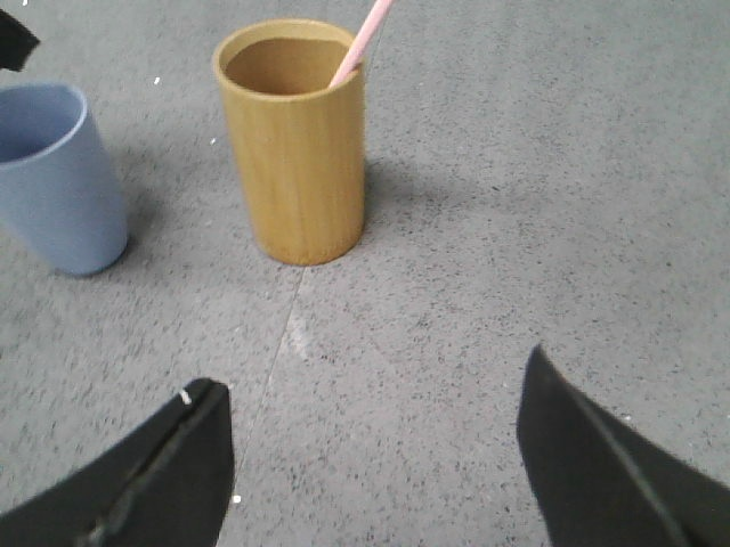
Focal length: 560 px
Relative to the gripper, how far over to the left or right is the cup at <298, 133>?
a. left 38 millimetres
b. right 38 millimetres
a
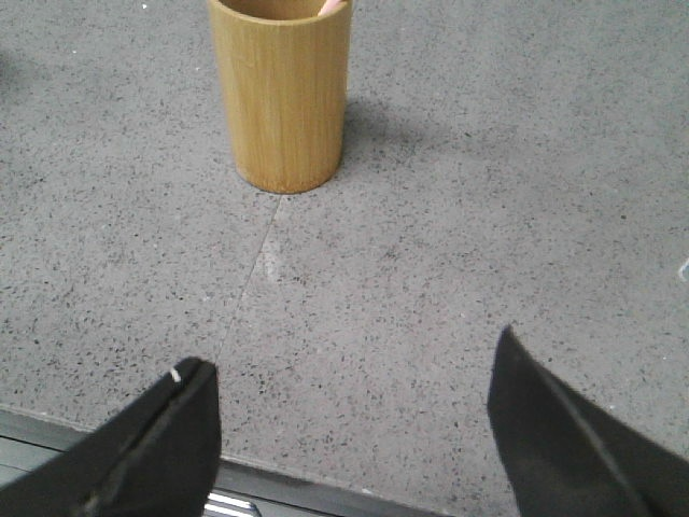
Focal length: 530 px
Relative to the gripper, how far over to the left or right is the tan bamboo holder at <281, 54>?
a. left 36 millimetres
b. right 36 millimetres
a
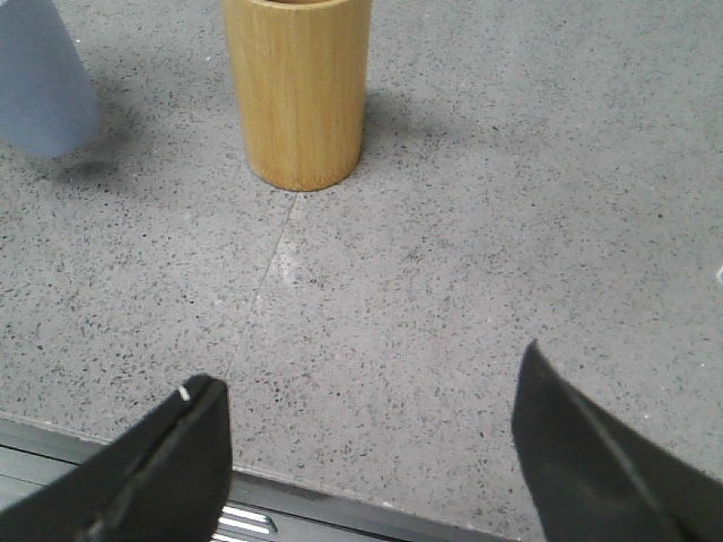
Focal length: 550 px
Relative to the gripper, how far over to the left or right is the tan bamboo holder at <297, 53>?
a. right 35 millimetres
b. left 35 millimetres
b
